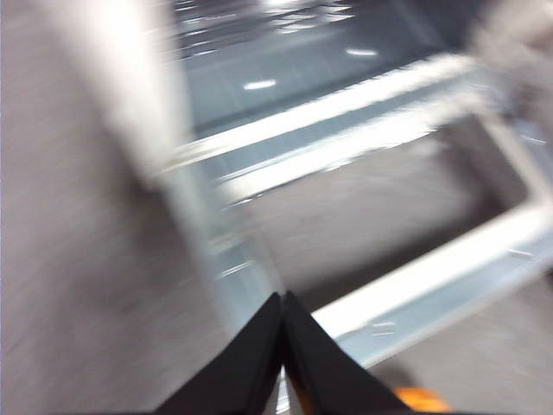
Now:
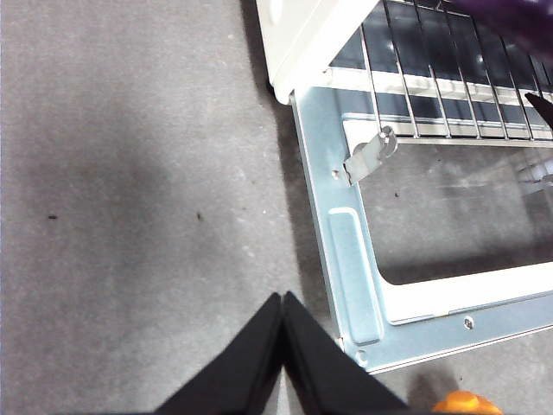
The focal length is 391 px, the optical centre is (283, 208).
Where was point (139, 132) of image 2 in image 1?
[53, 258]
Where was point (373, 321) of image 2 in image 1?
hidden
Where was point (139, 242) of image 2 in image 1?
[76, 352]
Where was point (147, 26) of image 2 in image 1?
[37, 161]
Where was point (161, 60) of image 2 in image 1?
[56, 187]
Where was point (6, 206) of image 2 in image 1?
out of view
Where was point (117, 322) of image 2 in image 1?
out of view
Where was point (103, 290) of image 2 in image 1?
[58, 401]
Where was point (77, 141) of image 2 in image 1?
[6, 287]
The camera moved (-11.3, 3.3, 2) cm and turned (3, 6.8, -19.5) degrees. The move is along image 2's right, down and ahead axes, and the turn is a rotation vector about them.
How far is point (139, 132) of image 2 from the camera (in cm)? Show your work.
Same point in image 1: (53, 258)
Lens distortion: small
Without the rotation = (53, 258) rotated by (-3, -6.8, 19.5) degrees = (-22, 188)
Parallax in x = -22 - 139 = -161 px
Pixels from centre = -22 - 283 = -305 px
Depth = (focal length * move right - pixels from centre * move ahead) / parallax = (391 * (-11.3) - (-305) * 2) / (-161) = (-4418.3 - (-610)) / (-161) = -3808.3 / (-161) = 23.7 cm
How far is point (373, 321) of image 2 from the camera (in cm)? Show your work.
Same point in image 1: hidden, so can't triangulate
Depth ≈ 20.1 cm
